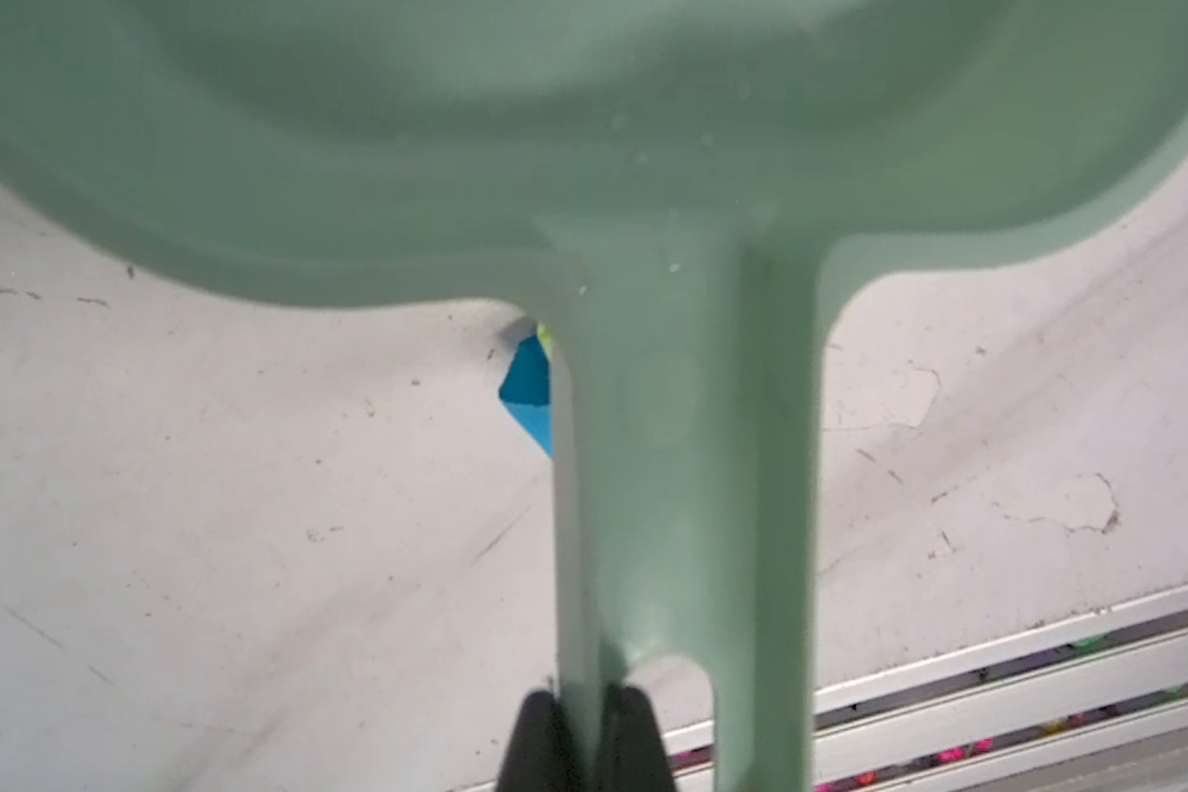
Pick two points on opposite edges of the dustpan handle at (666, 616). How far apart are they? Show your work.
Physical span ~ 2.7 cm
Edge pixels: (558, 613), (811, 620)
Apparent span = sqrt((811 - 558)**2 + (620 - 613)**2) = 253 px
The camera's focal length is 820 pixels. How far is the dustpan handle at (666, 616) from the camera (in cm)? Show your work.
Distance = focal length * physical span / apparent span = 820 * 2.7 / 253 = 8.8 cm
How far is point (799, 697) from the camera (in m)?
0.089
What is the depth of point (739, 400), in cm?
8.9
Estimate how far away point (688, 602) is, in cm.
9.2
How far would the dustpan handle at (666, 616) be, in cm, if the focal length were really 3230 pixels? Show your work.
Distance = focal length * physical span / apparent span = 3230 * 2.7 / 253 = 34.5 cm
